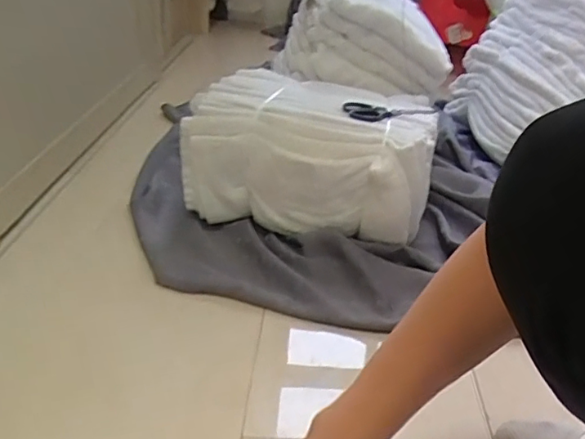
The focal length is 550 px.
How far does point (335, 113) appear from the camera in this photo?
800 millimetres

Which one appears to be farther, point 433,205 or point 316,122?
point 433,205

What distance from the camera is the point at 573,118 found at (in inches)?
9.57

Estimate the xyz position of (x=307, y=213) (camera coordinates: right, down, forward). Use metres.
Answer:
(0.023, -0.008, 0.808)

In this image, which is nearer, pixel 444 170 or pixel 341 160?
pixel 341 160

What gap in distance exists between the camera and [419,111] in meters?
0.87

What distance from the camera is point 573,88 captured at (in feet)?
3.20

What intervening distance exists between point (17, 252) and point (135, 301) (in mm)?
186

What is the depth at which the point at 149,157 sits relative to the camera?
1.05 meters

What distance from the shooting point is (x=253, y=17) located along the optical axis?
220.2 centimetres

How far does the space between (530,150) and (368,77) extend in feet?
2.74

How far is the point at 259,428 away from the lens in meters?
0.55

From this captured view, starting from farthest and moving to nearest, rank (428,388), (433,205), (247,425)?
(433,205)
(247,425)
(428,388)

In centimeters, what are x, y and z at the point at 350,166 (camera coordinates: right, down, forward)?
(8.3, -7.5, 77.4)

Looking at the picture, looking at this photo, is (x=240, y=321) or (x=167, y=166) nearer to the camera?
(x=240, y=321)

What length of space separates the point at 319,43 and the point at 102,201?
0.46 meters

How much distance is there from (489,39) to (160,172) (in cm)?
81.8

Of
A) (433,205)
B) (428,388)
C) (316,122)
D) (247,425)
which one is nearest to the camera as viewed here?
(428,388)

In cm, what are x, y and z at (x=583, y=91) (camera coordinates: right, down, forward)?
(53.0, -23.6, 94.2)

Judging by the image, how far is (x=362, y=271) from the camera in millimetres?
761

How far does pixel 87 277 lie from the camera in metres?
0.76

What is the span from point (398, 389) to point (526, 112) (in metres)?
0.89

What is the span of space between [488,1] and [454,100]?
54.7 centimetres
